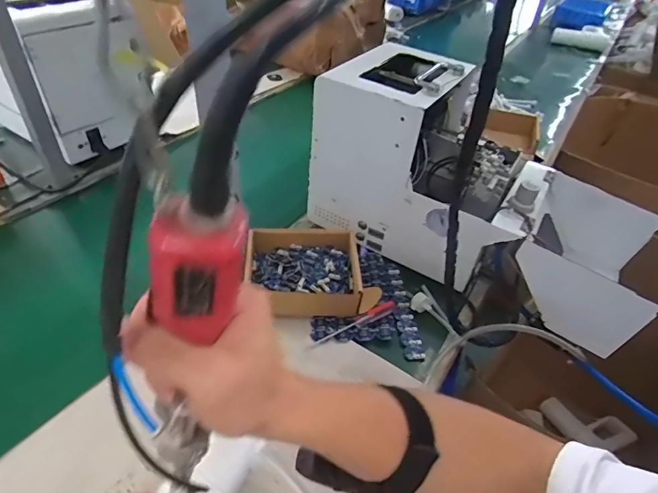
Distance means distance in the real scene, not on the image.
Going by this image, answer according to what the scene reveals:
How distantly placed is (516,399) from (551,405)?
3.83 inches

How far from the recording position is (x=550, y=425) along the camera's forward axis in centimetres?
130.2

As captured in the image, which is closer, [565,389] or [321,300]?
[321,300]

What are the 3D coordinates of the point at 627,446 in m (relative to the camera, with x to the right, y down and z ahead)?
(0.836, 0.560, 1.199)

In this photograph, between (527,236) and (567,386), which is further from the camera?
(567,386)

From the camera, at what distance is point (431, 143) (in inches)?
25.82

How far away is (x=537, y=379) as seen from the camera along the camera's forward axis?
1.250 m

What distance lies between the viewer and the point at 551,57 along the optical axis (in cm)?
167.2

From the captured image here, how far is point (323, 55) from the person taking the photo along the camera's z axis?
1.181m

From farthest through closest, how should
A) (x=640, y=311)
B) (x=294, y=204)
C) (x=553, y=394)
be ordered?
(x=553, y=394) > (x=294, y=204) > (x=640, y=311)

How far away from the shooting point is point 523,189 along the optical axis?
579 mm

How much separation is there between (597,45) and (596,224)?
1800mm

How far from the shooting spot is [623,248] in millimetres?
759

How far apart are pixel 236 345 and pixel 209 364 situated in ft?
0.065

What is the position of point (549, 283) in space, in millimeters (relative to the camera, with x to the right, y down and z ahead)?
(296, 49, 573)

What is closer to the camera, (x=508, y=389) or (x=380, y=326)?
(x=380, y=326)

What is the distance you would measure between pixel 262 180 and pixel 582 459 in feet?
3.145

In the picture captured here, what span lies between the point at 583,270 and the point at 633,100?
2.038 meters

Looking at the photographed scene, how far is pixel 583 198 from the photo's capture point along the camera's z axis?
700 millimetres

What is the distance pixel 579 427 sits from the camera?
1.281m

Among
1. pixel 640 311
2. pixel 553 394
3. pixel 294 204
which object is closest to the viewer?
pixel 640 311

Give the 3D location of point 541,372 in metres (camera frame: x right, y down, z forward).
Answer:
(0.607, 0.358, 1.221)

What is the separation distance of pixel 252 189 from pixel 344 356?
0.679 metres
